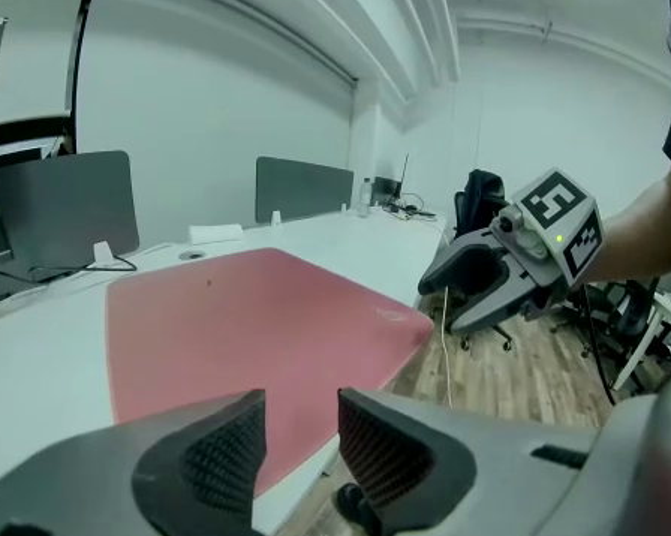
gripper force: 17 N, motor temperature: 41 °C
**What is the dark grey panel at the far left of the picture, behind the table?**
It looks like a flat grey divider or the back of a screen.

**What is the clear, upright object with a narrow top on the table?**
It is a plastic bottle.

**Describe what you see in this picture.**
A pink mat lies on a white table in an office-like room, with gripper jaws in the foreground and a person's arm by another gripper with black and white markers on the right.

**How big is the depth gap between the surface at x=430, y=117 and the surface at x=349, y=358?**
1.96 m.

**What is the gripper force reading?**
17 N

